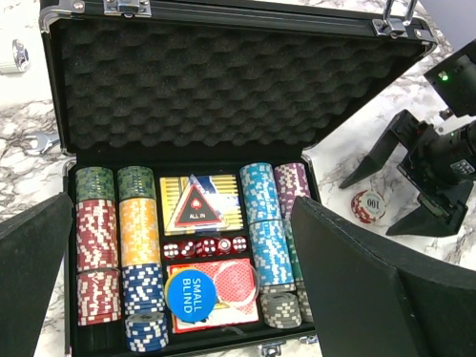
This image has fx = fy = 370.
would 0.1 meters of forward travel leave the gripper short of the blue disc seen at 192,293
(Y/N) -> N.
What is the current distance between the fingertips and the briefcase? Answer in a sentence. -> Measured from the fingertips, the briefcase is 0.192 meters away.
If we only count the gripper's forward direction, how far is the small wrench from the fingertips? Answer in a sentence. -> In the gripper's forward direction, the gap from the tips to the small wrench measures 0.212 meters.
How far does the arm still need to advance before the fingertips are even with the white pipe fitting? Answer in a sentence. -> Projected onto the approach axis, the distance from the fingertips to the white pipe fitting comes to 0.280 meters.
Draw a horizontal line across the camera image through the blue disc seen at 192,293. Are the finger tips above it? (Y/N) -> Y.
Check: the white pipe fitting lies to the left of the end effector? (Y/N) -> Y.
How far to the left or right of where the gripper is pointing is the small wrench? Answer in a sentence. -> Measured left/right from the fingertips, the small wrench sits 0.167 meters to the left.
